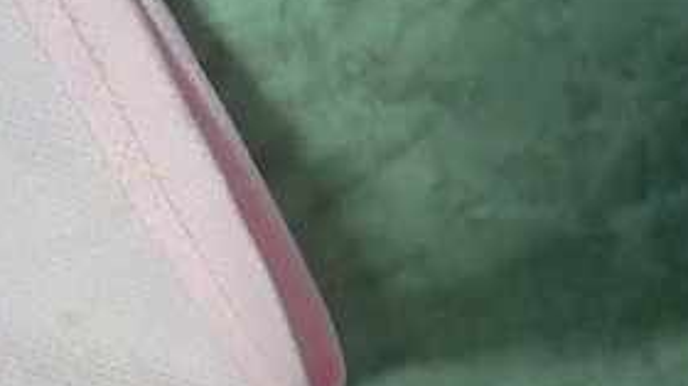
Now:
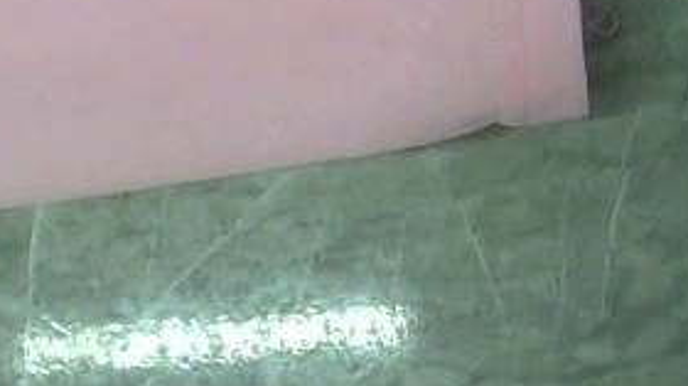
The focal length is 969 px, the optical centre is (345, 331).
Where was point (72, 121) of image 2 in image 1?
out of view
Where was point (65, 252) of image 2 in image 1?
out of view
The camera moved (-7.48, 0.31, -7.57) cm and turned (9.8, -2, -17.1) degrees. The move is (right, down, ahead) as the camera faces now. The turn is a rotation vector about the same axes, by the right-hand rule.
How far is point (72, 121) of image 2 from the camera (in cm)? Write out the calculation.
Match in image 1: out of view, so can't triangulate
Estimated depth ≈ 24.8 cm
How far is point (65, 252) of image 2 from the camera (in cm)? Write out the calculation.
Match in image 1: out of view, so can't triangulate
Estimated depth ≈ 26.1 cm
